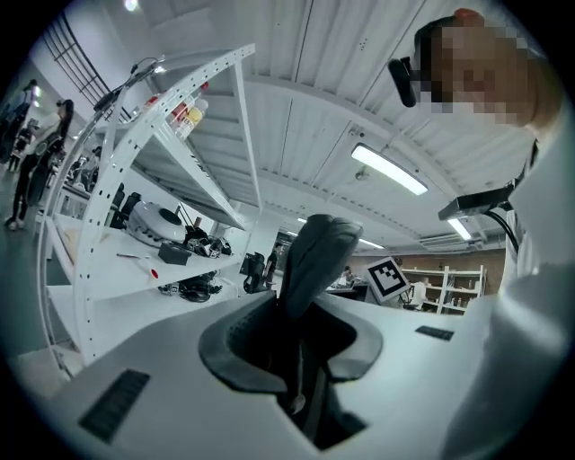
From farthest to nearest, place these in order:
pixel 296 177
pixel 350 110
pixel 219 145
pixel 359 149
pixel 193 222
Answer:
pixel 193 222 → pixel 296 177 → pixel 359 149 → pixel 350 110 → pixel 219 145

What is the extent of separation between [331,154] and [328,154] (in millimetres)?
46

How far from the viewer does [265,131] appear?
6.097ft

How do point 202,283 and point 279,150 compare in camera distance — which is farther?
point 279,150

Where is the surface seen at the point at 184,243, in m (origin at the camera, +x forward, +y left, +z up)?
(0.943, 0.830, -0.128)

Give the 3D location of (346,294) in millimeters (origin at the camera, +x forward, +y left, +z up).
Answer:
(190, -93, -106)

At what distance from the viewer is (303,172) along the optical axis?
8.682 ft

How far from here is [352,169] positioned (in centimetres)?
208.4

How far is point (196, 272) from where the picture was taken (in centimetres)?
62.8

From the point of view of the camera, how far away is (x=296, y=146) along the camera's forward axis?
2.026 m

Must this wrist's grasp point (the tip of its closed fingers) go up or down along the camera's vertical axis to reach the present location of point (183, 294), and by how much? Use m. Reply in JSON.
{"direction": "down", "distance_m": 0.498}

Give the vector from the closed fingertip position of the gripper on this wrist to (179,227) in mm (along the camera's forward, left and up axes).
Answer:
(638, 710, 50)

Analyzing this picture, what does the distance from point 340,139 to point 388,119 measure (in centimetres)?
68.9

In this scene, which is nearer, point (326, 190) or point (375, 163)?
point (375, 163)

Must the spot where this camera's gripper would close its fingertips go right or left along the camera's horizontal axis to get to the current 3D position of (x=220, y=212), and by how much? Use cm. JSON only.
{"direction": "left", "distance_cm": 55.7}

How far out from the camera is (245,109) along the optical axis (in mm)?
548

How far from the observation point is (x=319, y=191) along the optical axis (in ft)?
10.207

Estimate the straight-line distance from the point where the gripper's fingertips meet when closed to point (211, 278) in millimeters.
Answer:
1814

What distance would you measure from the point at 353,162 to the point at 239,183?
1755 millimetres

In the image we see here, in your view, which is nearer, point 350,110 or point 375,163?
point 350,110

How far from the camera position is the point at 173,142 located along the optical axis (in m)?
0.269

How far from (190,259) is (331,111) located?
1768 mm

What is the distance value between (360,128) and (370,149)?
363 mm

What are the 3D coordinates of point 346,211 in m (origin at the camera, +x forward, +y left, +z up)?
(3.494, -1.612, 0.427)

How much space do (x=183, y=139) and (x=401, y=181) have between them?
83.48 inches

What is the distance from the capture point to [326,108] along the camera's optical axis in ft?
3.511

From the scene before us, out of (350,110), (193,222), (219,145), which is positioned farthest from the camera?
(193,222)
